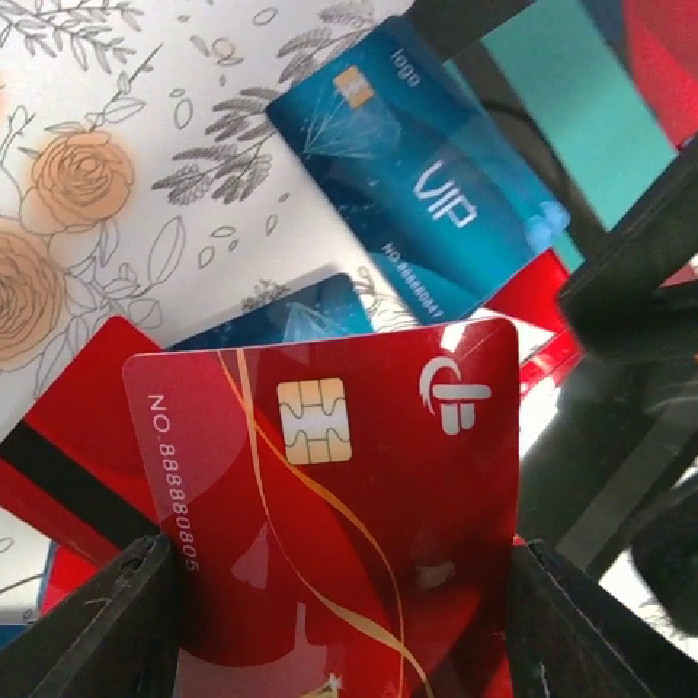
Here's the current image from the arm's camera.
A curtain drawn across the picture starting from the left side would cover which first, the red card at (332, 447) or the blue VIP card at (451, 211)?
The red card

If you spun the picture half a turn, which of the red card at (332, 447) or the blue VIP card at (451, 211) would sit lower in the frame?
The blue VIP card

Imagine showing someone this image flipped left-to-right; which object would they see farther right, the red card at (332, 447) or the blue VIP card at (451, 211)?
The red card

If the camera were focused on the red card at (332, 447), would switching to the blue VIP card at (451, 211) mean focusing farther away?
Yes

